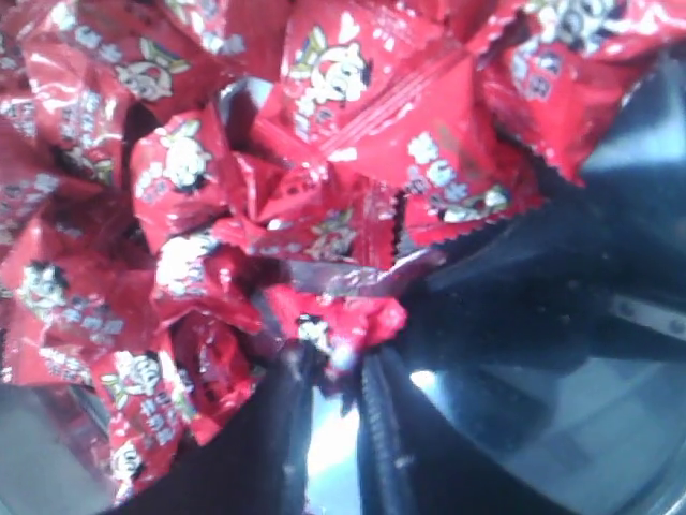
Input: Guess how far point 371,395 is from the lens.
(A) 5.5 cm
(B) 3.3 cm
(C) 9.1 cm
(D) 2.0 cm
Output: C
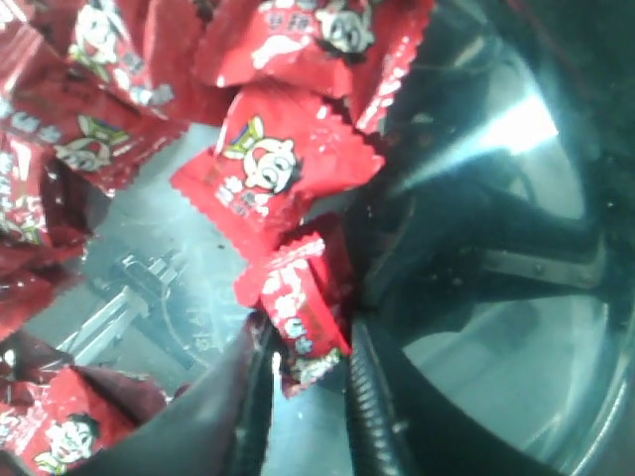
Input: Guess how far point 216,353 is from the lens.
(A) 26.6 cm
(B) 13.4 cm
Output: B
